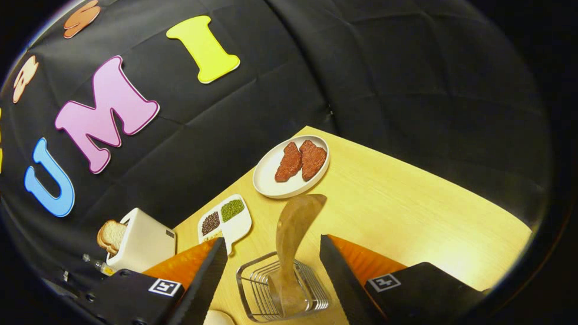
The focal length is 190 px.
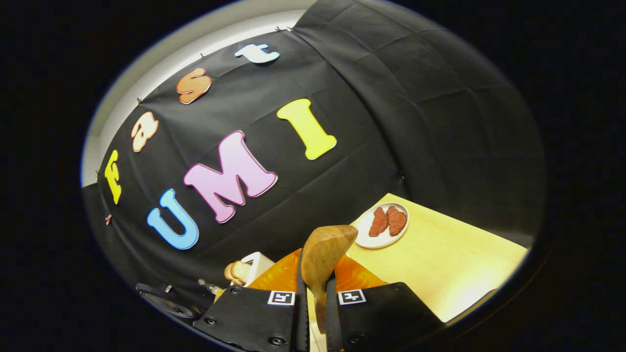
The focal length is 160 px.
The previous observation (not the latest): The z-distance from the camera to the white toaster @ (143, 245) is 30.9cm.
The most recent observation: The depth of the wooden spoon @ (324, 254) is 7.9cm.
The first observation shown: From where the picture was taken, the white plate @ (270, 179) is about 46.0cm away.
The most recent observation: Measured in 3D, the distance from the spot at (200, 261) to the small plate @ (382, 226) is 88.7cm.
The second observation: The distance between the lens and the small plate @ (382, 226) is 45.5cm.
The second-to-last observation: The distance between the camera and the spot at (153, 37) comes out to 36.5cm.
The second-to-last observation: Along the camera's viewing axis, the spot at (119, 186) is 43.9cm out.
